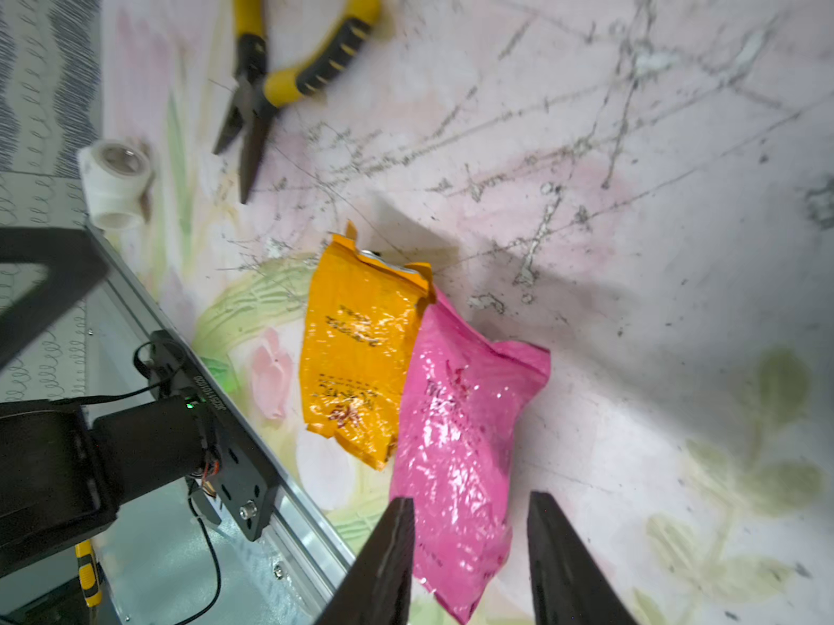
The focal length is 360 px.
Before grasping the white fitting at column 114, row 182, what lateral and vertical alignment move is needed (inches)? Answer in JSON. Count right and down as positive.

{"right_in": -11.4, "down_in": -1.8}

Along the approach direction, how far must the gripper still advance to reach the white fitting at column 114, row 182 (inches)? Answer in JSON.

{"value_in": 9.4}

